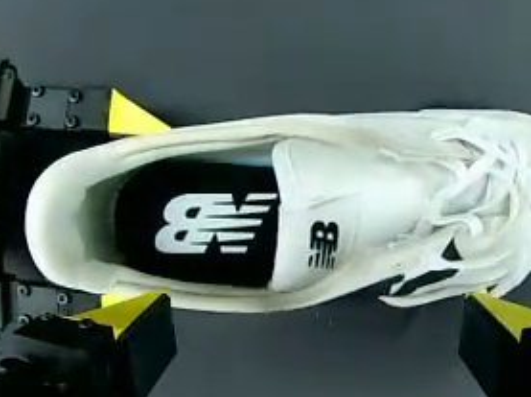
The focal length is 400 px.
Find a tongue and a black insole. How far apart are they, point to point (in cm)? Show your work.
Tongue: pixel (346, 198), depth ~ 16.6 cm
Black insole: pixel (192, 221), depth ~ 18.1 cm
Difference across the image ~ 7.2 cm
Depth difference = 18.1 - 16.6 = 1.5 cm
Distance = sqrt(difference across the image**2 + depth difference**2) = sqrt(7.2**2 + 1.5**2) = 7.4 cm
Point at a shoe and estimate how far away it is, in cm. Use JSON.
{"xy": [290, 211], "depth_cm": 16.3}
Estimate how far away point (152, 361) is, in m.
0.087
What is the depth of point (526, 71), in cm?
26.0
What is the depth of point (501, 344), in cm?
8.6
